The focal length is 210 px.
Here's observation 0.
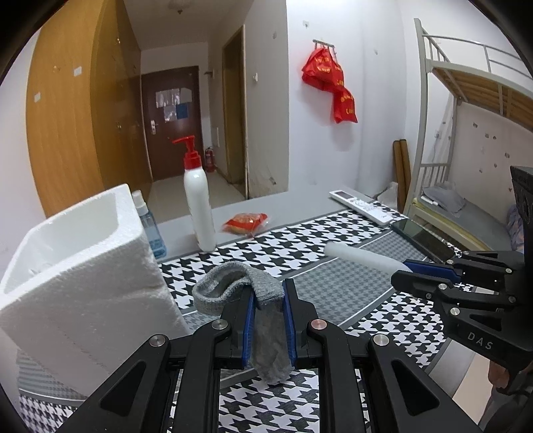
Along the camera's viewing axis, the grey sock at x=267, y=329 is 0.1 meters out.
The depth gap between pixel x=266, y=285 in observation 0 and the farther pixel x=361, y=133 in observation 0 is 1.4 meters.
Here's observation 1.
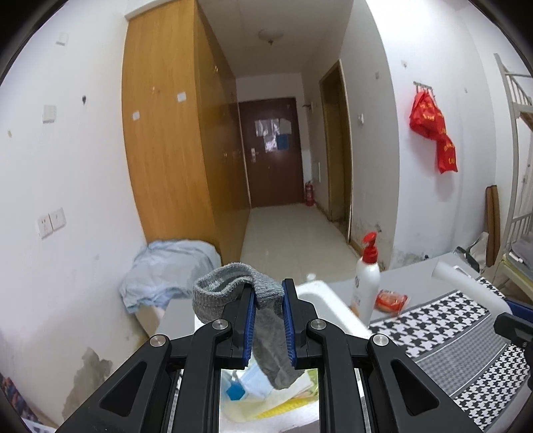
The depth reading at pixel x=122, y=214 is 1.1 meters.
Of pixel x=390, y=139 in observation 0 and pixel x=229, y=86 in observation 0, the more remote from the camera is pixel x=229, y=86 in observation 0.
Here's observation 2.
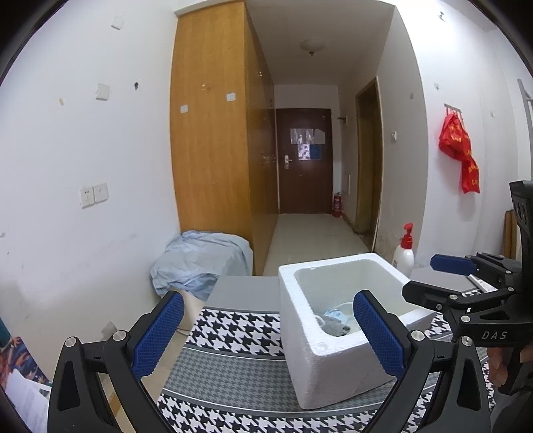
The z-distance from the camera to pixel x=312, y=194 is 3.8 meters.
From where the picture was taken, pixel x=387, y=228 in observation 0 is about 0.4 meters away.
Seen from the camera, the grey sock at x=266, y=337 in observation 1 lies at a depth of 0.1 meters.
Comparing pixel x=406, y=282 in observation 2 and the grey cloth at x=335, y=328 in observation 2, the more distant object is the grey cloth at x=335, y=328 in observation 2.
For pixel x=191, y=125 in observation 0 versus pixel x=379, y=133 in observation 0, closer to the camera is pixel x=379, y=133 in observation 0.
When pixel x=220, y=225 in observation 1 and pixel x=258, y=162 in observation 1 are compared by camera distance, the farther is pixel x=258, y=162 in observation 1.
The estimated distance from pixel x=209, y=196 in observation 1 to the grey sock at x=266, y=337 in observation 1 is 1.3 meters.
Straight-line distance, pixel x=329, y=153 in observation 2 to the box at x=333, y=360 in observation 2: 3.9 meters.
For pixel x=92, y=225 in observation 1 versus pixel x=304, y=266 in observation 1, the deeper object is pixel x=304, y=266 in observation 1.
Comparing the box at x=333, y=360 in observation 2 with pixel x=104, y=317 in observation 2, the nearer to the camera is the box at x=333, y=360 in observation 2.
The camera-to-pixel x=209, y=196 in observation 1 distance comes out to 1.3 meters.
